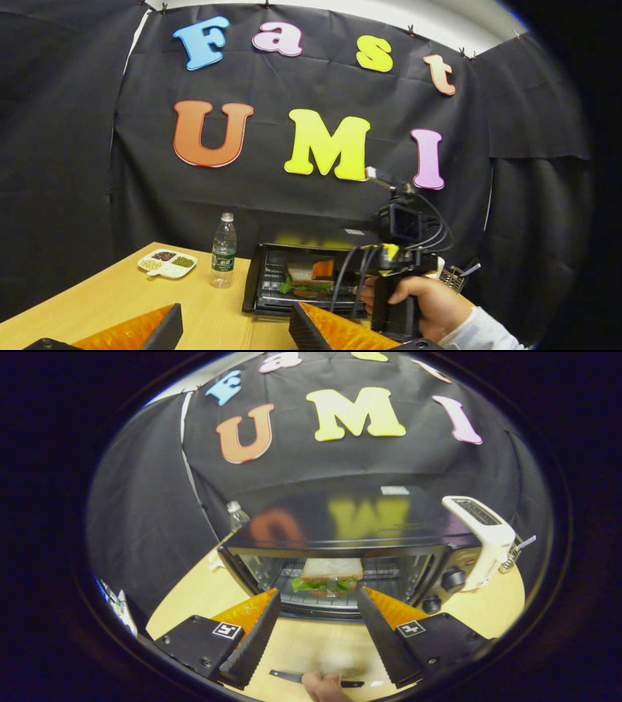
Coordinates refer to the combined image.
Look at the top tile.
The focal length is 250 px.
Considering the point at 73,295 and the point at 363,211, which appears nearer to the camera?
the point at 73,295

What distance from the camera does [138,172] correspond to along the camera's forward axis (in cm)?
75.4

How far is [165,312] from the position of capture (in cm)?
9.6

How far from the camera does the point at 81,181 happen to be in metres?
0.551

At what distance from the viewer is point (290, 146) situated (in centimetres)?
90.9

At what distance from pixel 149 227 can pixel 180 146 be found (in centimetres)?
39.3

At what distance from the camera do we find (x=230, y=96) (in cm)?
87.1

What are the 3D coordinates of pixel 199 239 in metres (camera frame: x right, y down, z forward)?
(-0.416, 0.279, 0.806)

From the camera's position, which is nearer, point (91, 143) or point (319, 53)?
point (91, 143)

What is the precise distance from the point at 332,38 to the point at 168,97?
2.635ft

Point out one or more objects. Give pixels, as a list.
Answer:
- white sleeve (483, 346)

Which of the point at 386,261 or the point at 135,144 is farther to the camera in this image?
the point at 135,144

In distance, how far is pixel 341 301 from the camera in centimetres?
46.9

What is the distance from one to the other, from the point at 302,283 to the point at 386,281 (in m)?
0.283

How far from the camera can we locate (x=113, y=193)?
0.705m

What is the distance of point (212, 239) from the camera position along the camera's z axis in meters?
0.816

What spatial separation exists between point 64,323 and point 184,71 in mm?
1042

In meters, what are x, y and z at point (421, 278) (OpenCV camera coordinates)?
(0.148, 0.134, 0.254)
